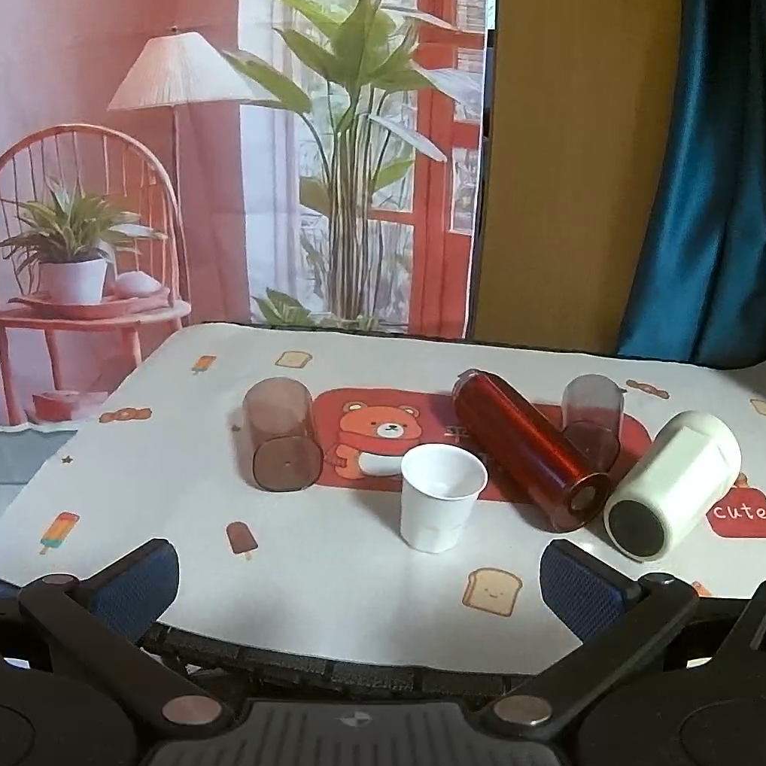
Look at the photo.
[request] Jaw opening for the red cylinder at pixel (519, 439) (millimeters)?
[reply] About 60 mm across.
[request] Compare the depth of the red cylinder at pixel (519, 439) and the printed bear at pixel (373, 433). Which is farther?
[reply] The printed bear is more distant.
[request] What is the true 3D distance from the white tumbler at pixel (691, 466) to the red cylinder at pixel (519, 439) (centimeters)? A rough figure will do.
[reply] Somewhere around 16 cm.
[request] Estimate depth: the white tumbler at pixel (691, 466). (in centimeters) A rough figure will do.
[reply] Depth: 41 cm.
